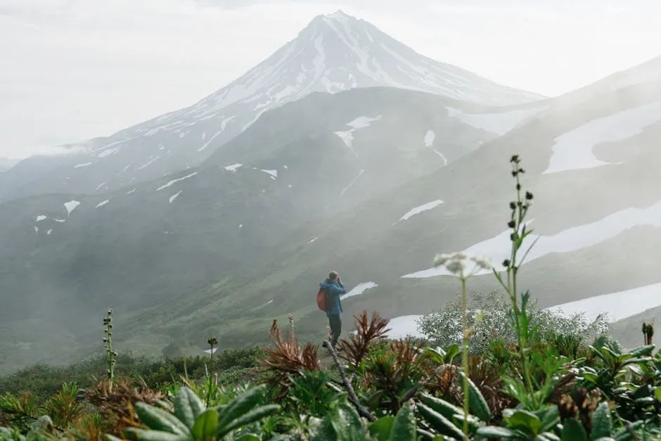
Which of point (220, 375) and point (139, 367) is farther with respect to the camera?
point (139, 367)

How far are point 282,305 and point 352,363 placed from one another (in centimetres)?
5131

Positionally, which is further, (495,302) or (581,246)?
(581,246)

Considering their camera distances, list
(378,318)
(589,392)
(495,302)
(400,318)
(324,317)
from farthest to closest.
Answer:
(324,317), (400,318), (495,302), (378,318), (589,392)

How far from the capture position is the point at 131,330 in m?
70.6

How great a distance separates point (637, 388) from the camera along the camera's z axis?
2.06m

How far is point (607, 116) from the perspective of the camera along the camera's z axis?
178 ft

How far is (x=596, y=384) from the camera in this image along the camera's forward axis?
209cm

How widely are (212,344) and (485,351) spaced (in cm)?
165

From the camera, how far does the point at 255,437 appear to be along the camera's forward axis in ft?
4.61

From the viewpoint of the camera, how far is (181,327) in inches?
2403

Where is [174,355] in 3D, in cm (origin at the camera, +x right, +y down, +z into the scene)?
(-1333, 1156, 4294)

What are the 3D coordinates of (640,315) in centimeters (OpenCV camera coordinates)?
(1369, 419, 2212)

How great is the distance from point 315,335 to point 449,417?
3248cm

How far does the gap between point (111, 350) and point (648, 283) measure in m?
30.8

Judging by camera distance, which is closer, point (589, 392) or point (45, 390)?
point (589, 392)

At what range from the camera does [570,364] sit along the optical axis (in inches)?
92.2

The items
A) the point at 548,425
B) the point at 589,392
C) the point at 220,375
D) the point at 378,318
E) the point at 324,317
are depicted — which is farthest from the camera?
the point at 324,317

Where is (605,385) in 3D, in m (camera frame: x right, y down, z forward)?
(1.17, 0.70, 2.14)

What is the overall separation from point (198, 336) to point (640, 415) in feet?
186

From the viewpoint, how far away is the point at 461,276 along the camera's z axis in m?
1.31

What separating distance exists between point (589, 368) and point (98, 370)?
25.0m

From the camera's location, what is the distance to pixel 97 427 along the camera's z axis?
1.76 m
